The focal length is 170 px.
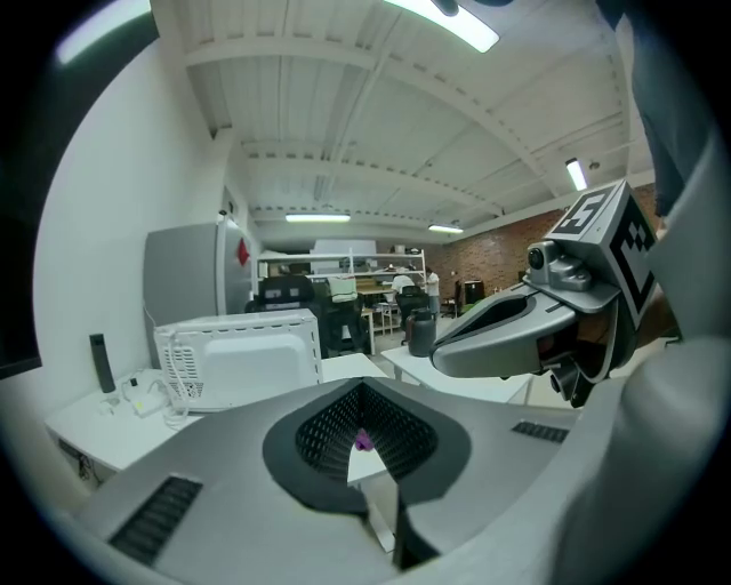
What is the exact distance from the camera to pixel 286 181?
2.458 m

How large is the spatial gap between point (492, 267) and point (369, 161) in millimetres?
4254

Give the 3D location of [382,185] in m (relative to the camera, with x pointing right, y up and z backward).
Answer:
(0.348, 1.927, -2.908)

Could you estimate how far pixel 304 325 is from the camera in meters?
0.433

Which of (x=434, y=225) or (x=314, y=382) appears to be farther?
(x=434, y=225)

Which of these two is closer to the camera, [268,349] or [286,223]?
[268,349]

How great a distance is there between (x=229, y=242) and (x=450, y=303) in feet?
17.807

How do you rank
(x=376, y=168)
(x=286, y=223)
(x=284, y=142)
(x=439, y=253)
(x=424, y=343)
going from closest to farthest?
(x=424, y=343) < (x=284, y=142) < (x=376, y=168) < (x=286, y=223) < (x=439, y=253)

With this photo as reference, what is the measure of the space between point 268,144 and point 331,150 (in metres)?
0.824

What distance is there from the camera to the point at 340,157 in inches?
80.51

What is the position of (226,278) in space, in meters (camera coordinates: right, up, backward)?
(-0.714, 0.058, -0.765)

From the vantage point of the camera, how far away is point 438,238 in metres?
5.104

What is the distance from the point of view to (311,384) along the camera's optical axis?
0.426m

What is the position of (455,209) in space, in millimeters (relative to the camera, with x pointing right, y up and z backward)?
(2360, 2053, -3898)

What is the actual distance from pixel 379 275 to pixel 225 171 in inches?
136.10

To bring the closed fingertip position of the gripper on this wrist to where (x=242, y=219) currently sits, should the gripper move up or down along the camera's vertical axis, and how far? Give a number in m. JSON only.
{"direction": "up", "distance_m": 0.958}

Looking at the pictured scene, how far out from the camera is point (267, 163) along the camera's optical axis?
1.891 metres

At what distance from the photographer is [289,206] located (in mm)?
3307

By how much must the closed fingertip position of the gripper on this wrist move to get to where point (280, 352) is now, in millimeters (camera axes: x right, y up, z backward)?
(-212, -102, -277)

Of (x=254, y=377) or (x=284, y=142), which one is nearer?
(x=254, y=377)

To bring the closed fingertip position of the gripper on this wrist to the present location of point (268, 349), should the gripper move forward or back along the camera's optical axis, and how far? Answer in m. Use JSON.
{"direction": "forward", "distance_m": 0.267}

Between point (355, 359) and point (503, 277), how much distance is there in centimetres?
499.7

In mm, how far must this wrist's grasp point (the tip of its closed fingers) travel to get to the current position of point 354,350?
2061

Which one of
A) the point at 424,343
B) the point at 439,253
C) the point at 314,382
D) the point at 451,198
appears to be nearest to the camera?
the point at 314,382

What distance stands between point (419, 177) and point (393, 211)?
1390 mm

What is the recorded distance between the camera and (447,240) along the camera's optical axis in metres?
5.185

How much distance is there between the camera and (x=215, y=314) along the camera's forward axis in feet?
2.353
